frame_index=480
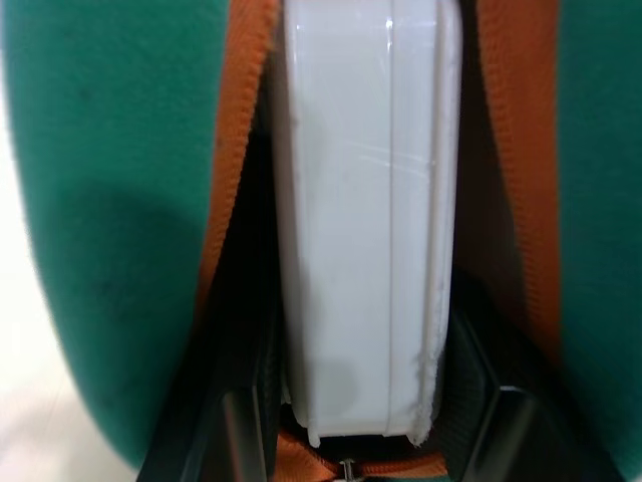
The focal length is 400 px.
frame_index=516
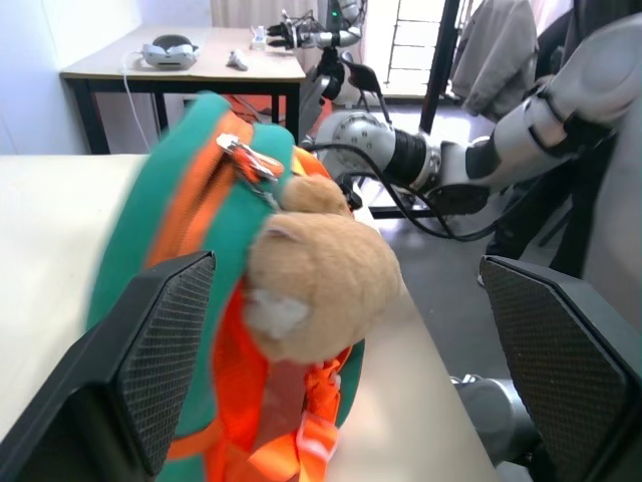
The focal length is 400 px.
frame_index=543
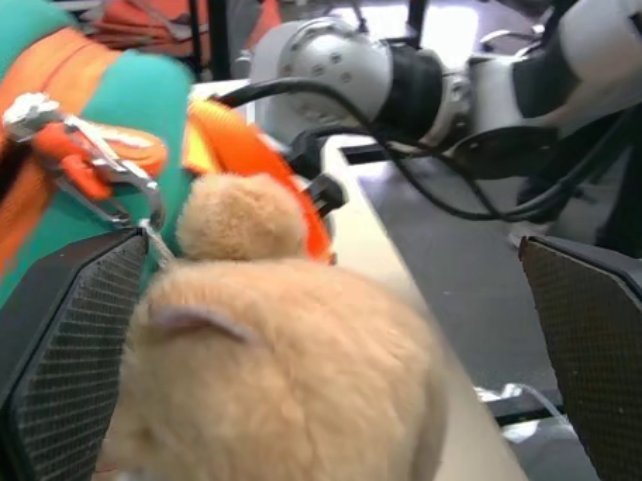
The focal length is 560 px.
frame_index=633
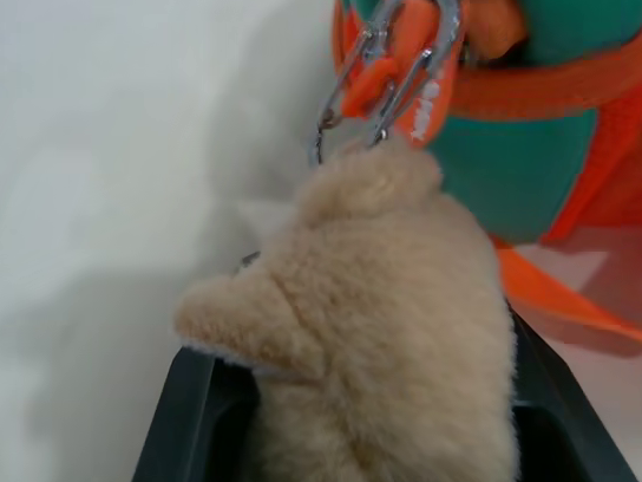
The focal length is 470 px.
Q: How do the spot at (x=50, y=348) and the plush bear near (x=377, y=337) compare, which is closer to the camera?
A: The plush bear near (x=377, y=337).
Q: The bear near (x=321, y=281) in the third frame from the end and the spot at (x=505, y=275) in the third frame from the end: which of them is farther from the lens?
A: The bear near (x=321, y=281) in the third frame from the end.
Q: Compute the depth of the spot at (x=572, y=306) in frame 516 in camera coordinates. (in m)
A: 0.069 m.
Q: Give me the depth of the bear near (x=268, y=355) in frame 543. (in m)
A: 0.101 m.
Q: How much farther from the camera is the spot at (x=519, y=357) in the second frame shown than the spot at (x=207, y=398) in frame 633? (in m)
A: 0.024 m.
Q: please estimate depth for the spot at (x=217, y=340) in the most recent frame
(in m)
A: 0.062 m.
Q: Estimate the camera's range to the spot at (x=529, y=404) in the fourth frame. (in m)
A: 0.061 m.
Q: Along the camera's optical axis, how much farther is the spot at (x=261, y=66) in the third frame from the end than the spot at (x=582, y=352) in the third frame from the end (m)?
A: 1.031 m.
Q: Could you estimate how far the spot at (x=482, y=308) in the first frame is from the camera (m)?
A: 0.066 m.
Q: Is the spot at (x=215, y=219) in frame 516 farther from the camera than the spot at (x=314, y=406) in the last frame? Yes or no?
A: Yes.
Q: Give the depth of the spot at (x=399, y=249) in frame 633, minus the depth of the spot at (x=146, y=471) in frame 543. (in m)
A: -0.041 m.
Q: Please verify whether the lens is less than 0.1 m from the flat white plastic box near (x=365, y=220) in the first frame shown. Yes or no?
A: Yes.
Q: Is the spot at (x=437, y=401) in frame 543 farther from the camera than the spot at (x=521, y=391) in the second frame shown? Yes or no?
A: Yes.
